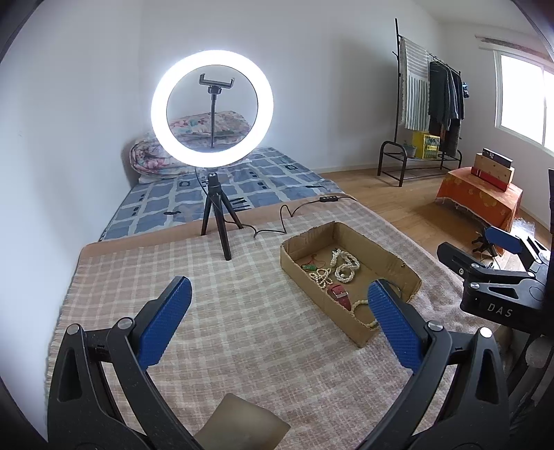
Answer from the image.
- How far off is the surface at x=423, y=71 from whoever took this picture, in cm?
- 137.9 centimetres.
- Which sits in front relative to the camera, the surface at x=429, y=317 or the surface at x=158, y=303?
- The surface at x=158, y=303.
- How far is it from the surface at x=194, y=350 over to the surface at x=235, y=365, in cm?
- 7.5 centimetres.
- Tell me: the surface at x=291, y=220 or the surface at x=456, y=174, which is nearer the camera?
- The surface at x=291, y=220.
